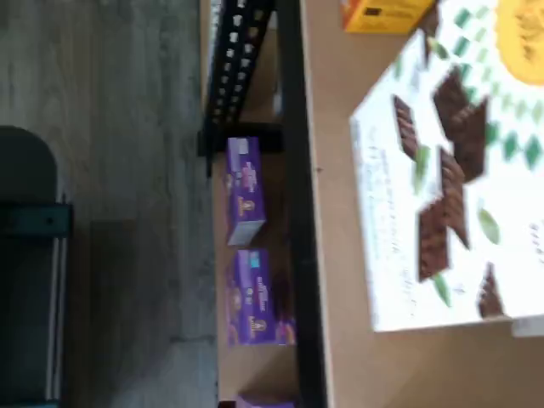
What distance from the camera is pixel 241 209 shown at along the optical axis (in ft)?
2.59

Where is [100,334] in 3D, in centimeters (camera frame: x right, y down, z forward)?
(-33.1, 22.4, 95.6)

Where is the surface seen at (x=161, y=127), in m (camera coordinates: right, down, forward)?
(-0.250, -0.184, 1.093)

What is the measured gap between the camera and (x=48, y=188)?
26.83 inches

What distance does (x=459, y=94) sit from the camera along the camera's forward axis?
215 millimetres

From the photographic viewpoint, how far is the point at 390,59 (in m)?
0.36

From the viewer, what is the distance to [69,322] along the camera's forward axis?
95.1 cm

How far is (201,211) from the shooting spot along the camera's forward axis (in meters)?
1.06

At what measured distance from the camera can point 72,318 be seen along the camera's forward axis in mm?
954

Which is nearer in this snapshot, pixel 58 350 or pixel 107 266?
pixel 58 350

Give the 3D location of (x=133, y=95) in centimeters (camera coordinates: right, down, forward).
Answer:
(-31.2, -25.1, 109.8)

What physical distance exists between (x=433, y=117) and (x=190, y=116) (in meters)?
0.93

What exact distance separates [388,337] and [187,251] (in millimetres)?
763

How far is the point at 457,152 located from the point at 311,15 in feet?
0.63

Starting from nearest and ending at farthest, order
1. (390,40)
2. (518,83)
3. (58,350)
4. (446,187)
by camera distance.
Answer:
(518,83)
(446,187)
(390,40)
(58,350)

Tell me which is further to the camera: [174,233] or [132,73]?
[132,73]

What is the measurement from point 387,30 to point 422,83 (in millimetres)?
137

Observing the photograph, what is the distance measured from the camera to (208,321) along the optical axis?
1003mm

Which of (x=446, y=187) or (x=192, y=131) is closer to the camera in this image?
(x=446, y=187)

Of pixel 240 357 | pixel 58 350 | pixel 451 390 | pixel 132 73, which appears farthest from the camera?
pixel 132 73

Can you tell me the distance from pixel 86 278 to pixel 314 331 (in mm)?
758

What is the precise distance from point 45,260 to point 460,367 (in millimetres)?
538

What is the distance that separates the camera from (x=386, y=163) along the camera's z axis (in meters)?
0.29
